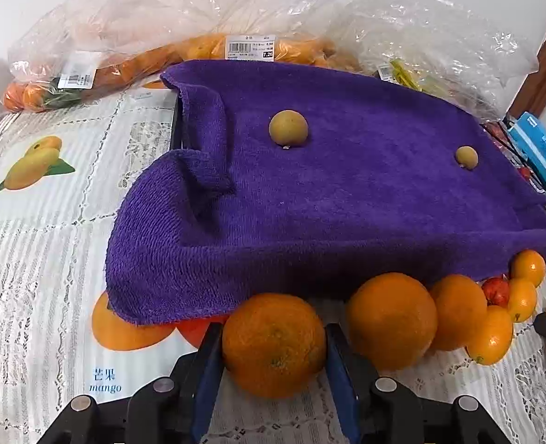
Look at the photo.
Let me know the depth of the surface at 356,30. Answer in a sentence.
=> I'd estimate 25.2 centimeters.
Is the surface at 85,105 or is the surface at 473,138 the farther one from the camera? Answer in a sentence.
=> The surface at 473,138 is farther.
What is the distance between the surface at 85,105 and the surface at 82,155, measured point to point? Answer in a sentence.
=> It comes to 8.8 centimeters.
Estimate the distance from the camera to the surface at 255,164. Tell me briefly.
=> 18.6 centimeters.
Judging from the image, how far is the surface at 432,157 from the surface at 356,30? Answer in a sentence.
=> The distance is about 16.0 centimeters.
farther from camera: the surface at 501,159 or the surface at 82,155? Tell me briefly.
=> Probably the surface at 501,159.
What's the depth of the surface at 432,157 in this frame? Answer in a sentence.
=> It's roughly 24.3 centimeters from the lens.
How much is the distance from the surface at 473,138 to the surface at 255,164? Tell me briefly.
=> About 27.2 centimeters apart.
